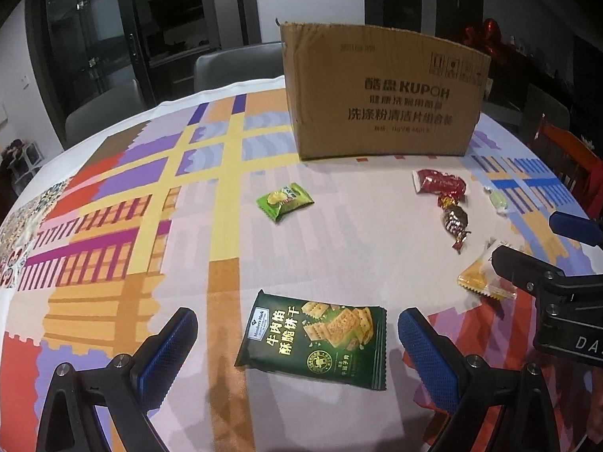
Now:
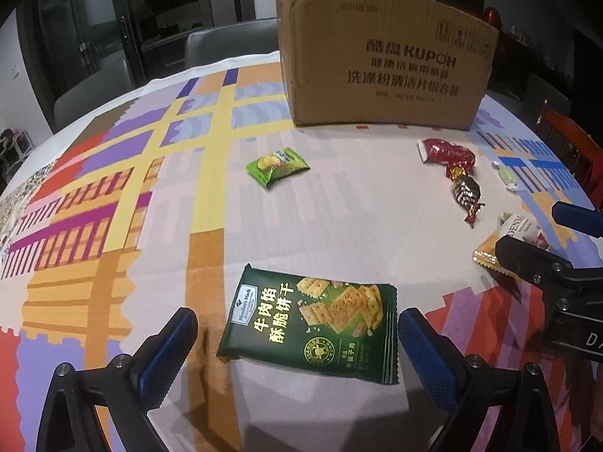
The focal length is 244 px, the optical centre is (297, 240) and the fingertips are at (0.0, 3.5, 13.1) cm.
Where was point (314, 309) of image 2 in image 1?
[315, 327]
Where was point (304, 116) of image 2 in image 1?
[308, 151]
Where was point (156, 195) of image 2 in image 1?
[176, 224]
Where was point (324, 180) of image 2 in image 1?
[326, 213]
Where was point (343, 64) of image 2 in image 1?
[343, 102]
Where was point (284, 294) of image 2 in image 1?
[291, 315]
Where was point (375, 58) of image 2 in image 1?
[373, 96]
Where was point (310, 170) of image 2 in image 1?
[313, 205]
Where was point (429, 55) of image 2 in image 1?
[423, 88]
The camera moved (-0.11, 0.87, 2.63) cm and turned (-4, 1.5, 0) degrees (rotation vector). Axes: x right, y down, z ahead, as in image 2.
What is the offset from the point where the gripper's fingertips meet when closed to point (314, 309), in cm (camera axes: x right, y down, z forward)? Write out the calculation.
Same point in image 1: (315, 327)
Lens distortion: small
Corrected for the turn = (315, 327) rotated by (4, -1.5, 0) degrees = (308, 308)
Shift in x = 308 − 314 = -6 px, too small to triangulate
Depth by eye ≈ 11.4 cm
Right of the camera = (x − centre x) × depth ÷ focal length = (314 − 297) × 11.4 ÷ 244 = 0.8 cm
Down from the camera = (y − centre y) × depth ÷ focal length = (309 − 240) × 11.4 ÷ 244 = 3.2 cm
From the fingertips = (right, down, depth) − fingertips = (0.8, 3.2, 11.4) − (0.0, 3.5, 13.1) = (0.8, -0.3, -1.7) cm
If I closed now, would that point be between the fingertips? yes
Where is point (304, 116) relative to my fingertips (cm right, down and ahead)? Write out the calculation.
Same point in image 1: (308, 151)
Lens distortion: too large to triangulate
Depth by eye ≈ 21.9 cm
Right of the camera ≈ 0.7 cm
Down from the camera ≈ -12.3 cm
From the fingertips = (right, down, depth) − fingertips = (0.7, -12.3, 21.9) − (0.0, 3.5, 13.1) = (0.7, -15.8, 8.8) cm
If I closed now, would that point be between the fingertips? no
